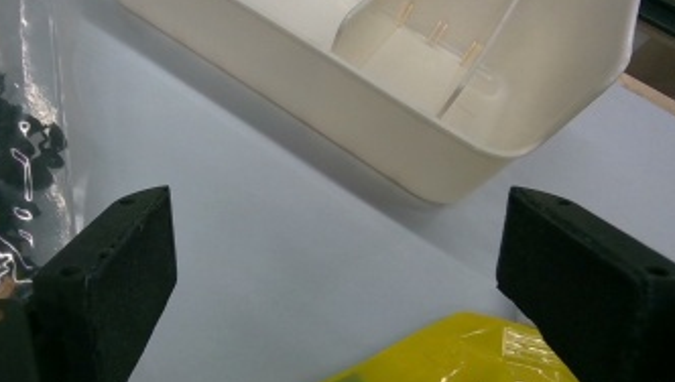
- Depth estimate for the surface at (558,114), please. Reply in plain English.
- Its depth is about 6.9 inches.
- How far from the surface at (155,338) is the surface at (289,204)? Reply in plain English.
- approx 2.9 inches
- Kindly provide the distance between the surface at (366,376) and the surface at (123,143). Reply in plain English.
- Somewhere around 5.2 inches.
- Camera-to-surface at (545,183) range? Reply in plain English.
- 9.9 inches, roughly.
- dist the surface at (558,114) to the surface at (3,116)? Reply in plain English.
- About 8.4 inches.
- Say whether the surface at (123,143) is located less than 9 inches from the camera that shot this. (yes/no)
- yes
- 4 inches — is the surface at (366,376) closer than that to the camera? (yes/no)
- no
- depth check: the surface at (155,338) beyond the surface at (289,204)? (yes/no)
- no
